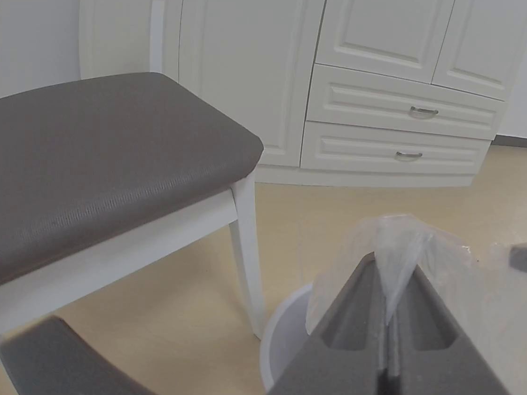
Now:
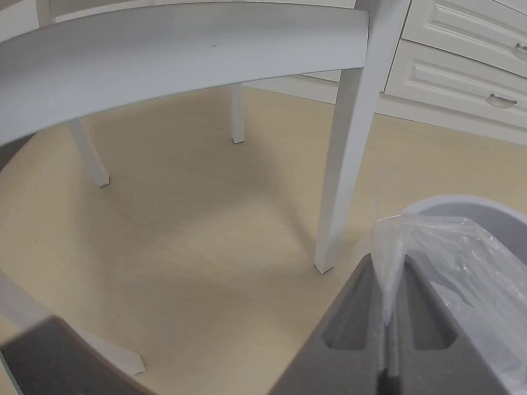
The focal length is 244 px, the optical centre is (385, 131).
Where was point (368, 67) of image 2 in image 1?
[241, 217]
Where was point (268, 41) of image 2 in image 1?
[175, 232]
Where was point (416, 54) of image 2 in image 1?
[322, 131]
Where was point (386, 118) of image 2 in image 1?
[306, 188]
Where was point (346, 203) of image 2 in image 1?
[258, 289]
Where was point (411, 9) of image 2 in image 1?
[311, 94]
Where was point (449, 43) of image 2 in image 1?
[350, 118]
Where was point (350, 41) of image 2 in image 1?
[223, 210]
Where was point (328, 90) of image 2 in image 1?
hidden
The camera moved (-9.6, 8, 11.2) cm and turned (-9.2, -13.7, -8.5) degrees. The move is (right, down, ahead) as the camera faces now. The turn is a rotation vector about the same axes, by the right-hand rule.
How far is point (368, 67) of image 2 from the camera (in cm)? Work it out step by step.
Same point in image 1: (241, 217)
Lens distortion: too large to triangulate
Depth by eye: about 17.1 cm
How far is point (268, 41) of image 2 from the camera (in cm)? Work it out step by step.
Same point in image 1: (175, 232)
Lens distortion: too large to triangulate
Depth by eye: about 11.0 cm
